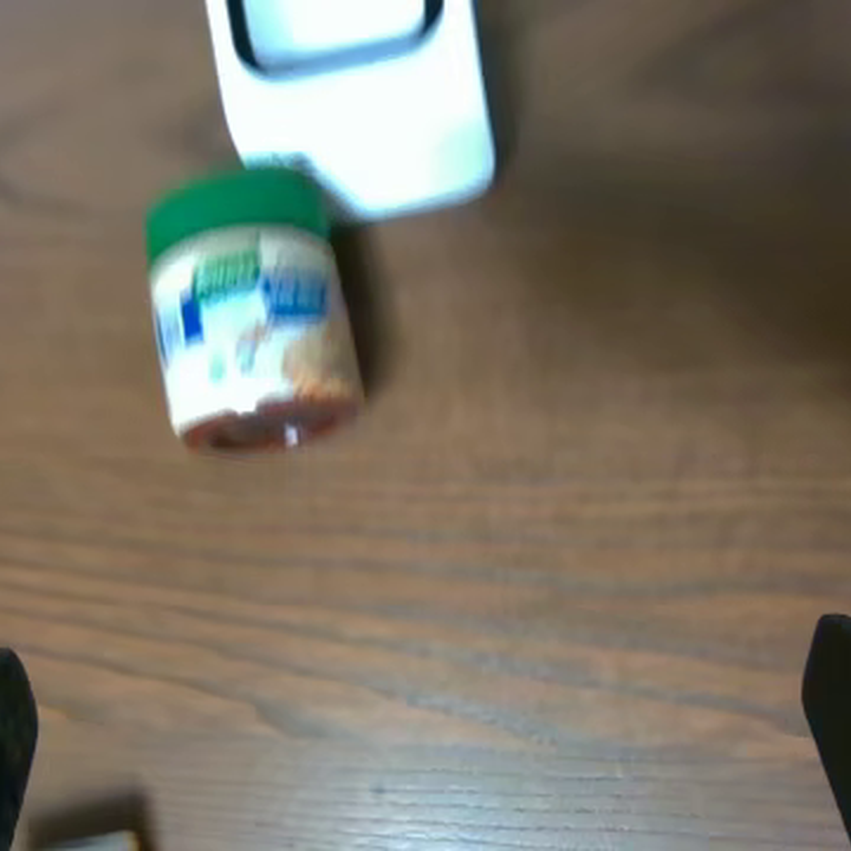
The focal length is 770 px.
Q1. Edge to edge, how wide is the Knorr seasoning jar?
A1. 0.063 m

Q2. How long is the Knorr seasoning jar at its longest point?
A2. 0.097 m

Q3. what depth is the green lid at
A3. 0.259 m

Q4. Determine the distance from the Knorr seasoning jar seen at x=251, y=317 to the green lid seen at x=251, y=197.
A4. 0.045 m

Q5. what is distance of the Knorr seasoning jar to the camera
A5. 0.246 m

